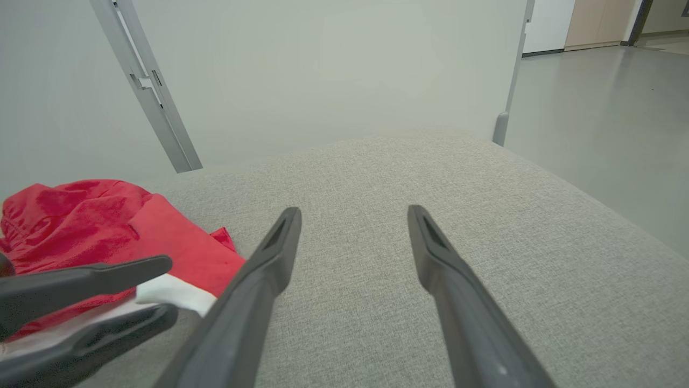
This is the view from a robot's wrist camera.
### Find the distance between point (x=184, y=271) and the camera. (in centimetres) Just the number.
18.0

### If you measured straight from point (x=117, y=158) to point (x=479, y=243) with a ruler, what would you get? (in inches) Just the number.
33.6

